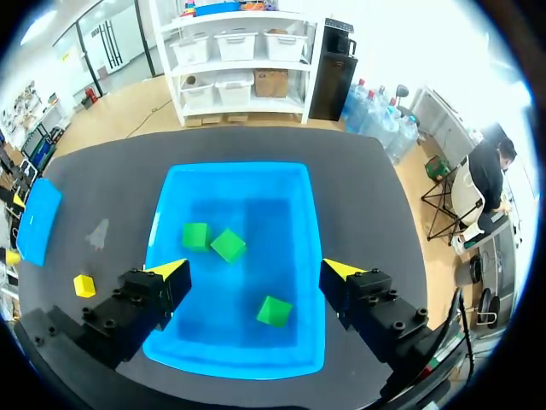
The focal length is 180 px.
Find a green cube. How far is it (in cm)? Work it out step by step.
Pixel: (230, 247)
Edges: (219, 235), (239, 255)
Size in the image = √((239 - 219)² + (255 - 235)²) = 28 px
Actual size ≈ 3.2 cm
Depth = focal length · actual size / size in the image = 180 · 3.2 / 28 = 20.6 cm
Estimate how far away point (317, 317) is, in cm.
12.7
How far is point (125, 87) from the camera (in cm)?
227.7
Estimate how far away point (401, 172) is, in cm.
125.5
